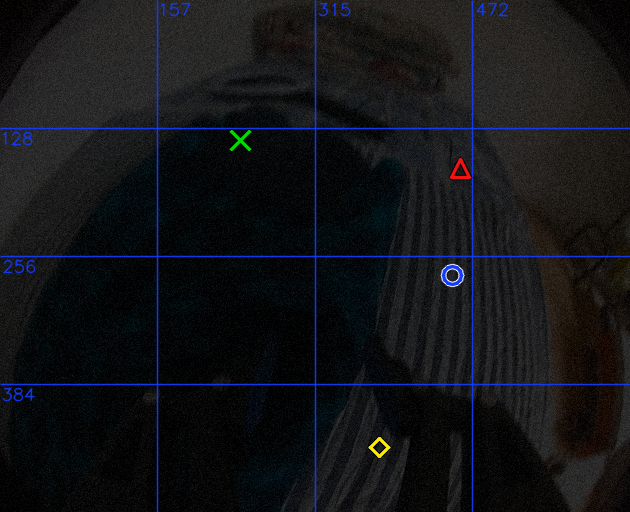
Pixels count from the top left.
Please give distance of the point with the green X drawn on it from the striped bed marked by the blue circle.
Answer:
It comes to 0.341 meters.
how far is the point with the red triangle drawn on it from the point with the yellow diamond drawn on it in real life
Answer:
That's roughly 0.549 meters.
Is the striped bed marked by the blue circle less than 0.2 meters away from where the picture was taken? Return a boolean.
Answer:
false
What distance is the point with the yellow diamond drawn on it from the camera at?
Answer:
Depth: 0.163 meters.
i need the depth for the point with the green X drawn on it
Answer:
Looks like 0.302 meters.
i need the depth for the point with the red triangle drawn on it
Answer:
The point with the red triangle drawn on it sits about 0.449 meters away.
